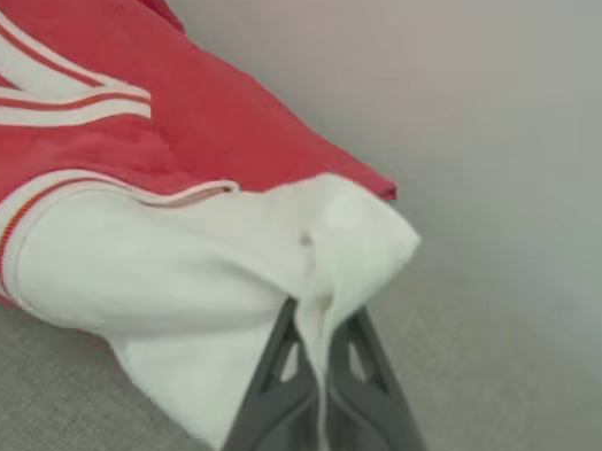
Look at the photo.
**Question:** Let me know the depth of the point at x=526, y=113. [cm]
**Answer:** Its depth is about 38.4 cm.

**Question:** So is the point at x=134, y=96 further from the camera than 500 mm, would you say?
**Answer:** No.

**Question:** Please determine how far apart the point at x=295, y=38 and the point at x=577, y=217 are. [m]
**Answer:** Around 0.249 m.

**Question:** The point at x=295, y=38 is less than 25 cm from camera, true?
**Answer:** No.

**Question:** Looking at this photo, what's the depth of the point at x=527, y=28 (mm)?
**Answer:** Somewhere near 356 mm.

